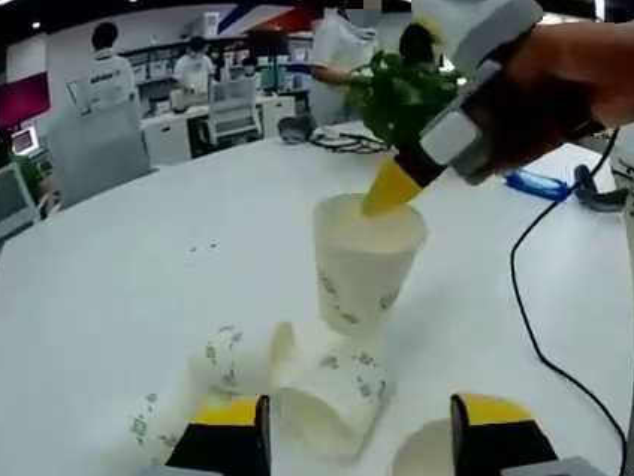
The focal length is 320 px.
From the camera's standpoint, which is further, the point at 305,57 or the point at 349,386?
the point at 305,57

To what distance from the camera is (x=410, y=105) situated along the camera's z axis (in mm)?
650

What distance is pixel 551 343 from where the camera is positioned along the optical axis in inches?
10.55

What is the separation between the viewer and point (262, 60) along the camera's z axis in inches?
152.03

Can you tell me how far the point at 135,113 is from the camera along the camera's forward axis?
120.1 centimetres

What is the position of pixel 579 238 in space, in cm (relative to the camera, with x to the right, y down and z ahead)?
(50.0, -0.4, 45.4)

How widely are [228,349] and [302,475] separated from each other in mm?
116

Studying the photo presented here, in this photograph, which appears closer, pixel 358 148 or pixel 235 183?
pixel 235 183

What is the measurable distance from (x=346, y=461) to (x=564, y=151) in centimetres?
157.2

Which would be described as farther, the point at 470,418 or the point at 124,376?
the point at 124,376

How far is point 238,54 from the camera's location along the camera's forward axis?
14.278ft

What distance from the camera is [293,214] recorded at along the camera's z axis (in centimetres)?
57.3

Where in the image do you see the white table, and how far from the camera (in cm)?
[97, 280], 42.1 cm

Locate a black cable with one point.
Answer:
(519,301)

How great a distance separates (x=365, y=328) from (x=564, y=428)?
0.216m

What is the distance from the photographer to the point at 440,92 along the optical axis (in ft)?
2.081

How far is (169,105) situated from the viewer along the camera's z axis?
4177 millimetres

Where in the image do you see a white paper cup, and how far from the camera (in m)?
[367, 258], 0.174 m

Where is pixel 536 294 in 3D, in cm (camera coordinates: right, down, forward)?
(28.9, 7.4, 34.2)

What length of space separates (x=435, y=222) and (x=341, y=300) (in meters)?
0.386
